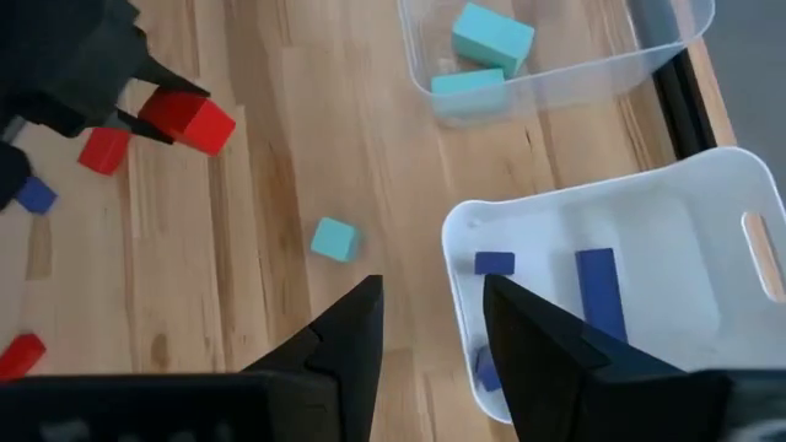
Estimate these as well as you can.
Q1. Work out how far the gripper fingertips are from the teal cube at [337, 237].
A1. 22.2 cm.

Q2. my fingertips and the purple block at [495, 263]: how far apart?
A2. 14.9 cm.

Q3. How far to the left or right of where the gripper is pointing is the red block at [184, 114]?
A3. Left 15.0 cm.

Q4. What is the up/down distance the TCP must travel in the tool frame to align with the red block at [184, 114]?
A4. Up 3.1 cm.

